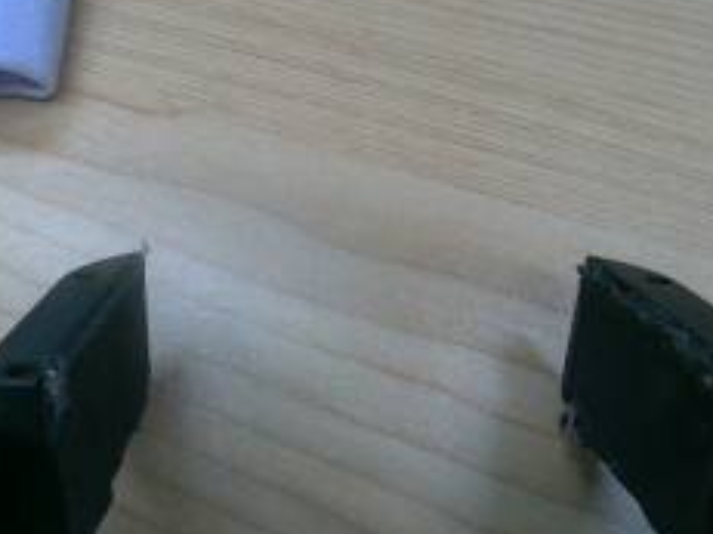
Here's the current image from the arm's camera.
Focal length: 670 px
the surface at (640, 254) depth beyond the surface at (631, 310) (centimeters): 4.3
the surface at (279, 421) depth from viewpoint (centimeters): 10.3
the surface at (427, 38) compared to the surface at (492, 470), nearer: surface at (492, 470)
